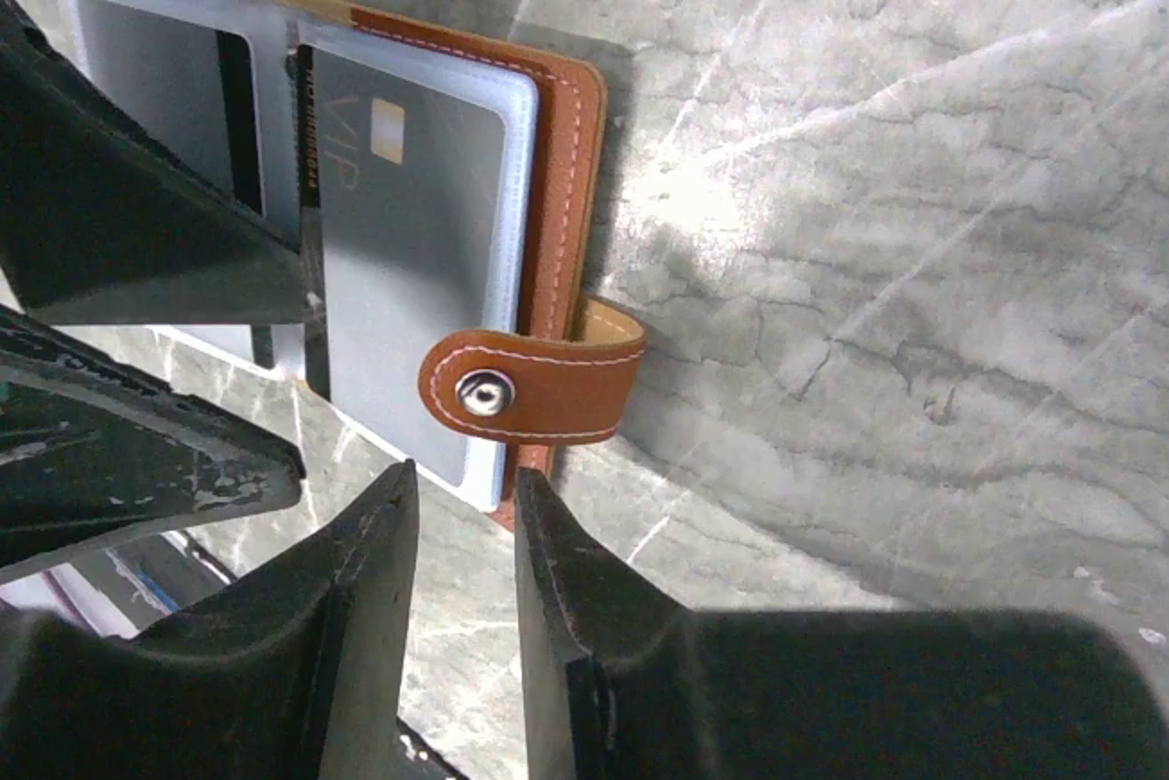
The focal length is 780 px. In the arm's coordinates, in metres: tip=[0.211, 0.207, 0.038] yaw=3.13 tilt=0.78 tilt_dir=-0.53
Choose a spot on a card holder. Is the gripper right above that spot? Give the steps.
Card holder: at (554, 368)
Going straight down, the gripper lands at: (551, 422)
Gap right in the image ~ 0.017 m
Gap up in the image ~ 0.027 m
Image right, in the arm's axes = (cos(yaw), sin(yaw)) = (cos(3.13), sin(3.13)) = (-1.000, 0.012)
Image up, in the arm's axes = (-sin(yaw), cos(yaw)) = (-0.012, -1.000)
Move = gap right * image right + gap up * image up = 0.017 * (-1.000, 0.012) + 0.027 * (-0.012, -1.000) = (-0.017, -0.027) m
Goal = tip + move = (0.211, 0.207) + (-0.017, -0.027) = (0.194, 0.180) m
Length of the move = sqrt((-0.017)**2 + (-0.027)**2) = 0.032 m
Lined up (within 0.02 m)? 0.032 >= 0.02, so no
